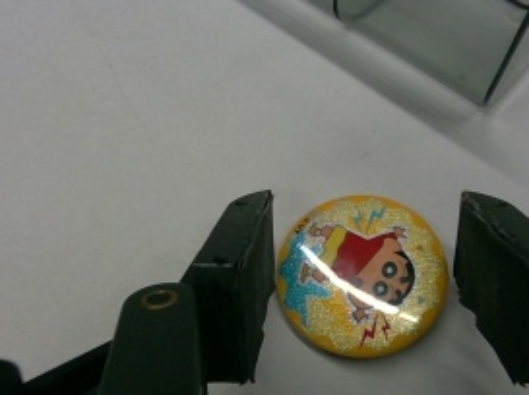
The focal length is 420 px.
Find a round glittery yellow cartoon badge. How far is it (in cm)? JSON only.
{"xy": [361, 277], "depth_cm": 9.1}
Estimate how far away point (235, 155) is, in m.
0.130
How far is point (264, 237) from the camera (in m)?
0.083
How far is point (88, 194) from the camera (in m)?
0.123
